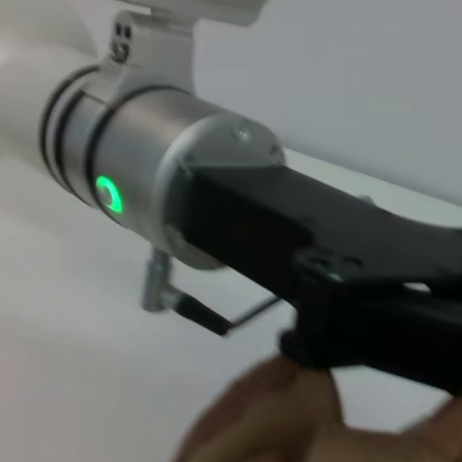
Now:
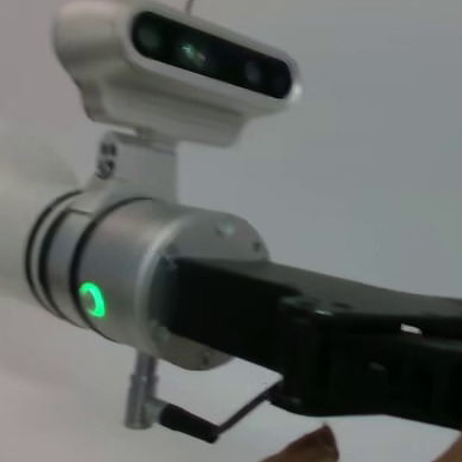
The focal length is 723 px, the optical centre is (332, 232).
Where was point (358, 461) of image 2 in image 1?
hidden
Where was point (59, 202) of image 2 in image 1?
[76, 78]
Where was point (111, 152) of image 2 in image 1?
[126, 35]
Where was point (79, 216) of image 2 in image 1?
[96, 103]
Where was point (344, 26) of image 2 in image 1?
out of view
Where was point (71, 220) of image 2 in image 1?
[87, 105]
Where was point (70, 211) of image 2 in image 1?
[86, 95]
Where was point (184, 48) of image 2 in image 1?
out of view
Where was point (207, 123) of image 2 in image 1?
[228, 5]
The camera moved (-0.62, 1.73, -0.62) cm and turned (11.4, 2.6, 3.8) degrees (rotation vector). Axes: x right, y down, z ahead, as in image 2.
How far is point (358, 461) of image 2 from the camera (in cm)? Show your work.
Same point in image 1: hidden, so can't triangulate
Estimated depth: about 57.4 cm
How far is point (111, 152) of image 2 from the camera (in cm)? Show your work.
Same point in image 1: (126, 35)
Lens distortion: small
With the camera's turn undone = (126, 35) rotated by (-11.4, -2.6, -3.8) degrees = (89, 196)
Shift in y = 196 - 152 = 44 px
Pixels from centre = 196 - 232 = -36 px
Depth = (focal length * move down - pixels from centre * move ahead) / shift = (723 * 1.73 - (-36) * (-0.62)) / 44 = (1250.79 - 22.32) / 44 = 1228.47 / 44 = 27.9 cm
